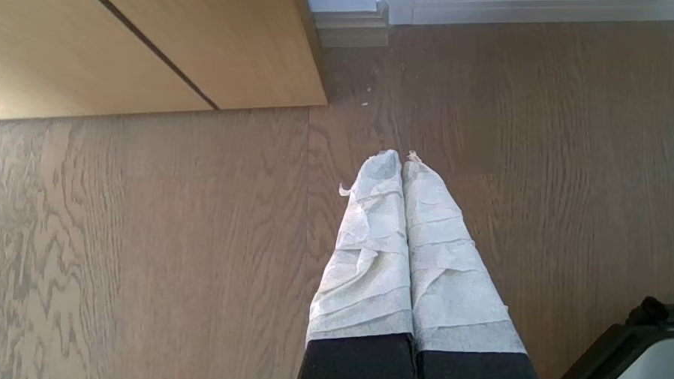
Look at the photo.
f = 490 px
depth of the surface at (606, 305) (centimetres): 63.7
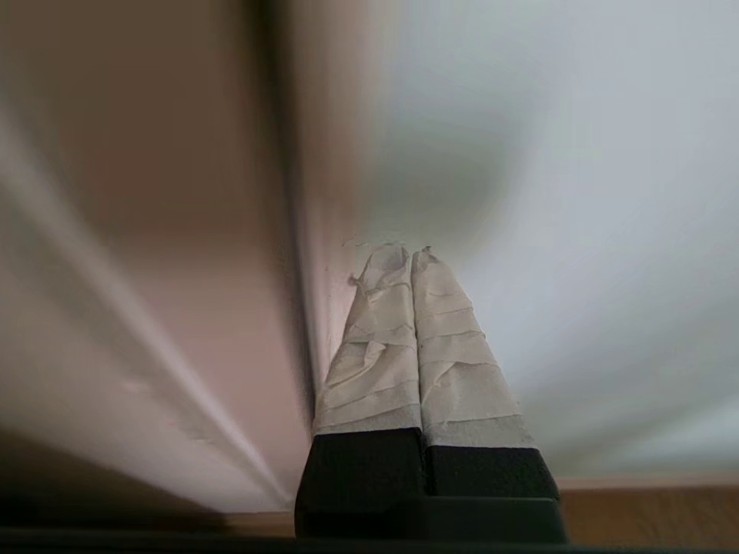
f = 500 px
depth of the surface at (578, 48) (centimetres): 12.6
